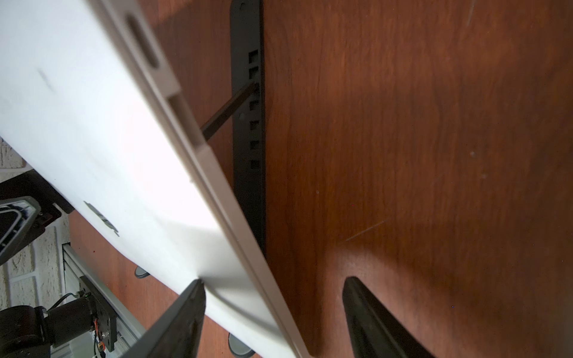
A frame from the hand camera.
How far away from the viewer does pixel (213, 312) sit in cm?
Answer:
14.0 cm
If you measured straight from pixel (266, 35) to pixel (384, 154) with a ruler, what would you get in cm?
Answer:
11.5 cm
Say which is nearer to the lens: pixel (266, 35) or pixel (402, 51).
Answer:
pixel (402, 51)
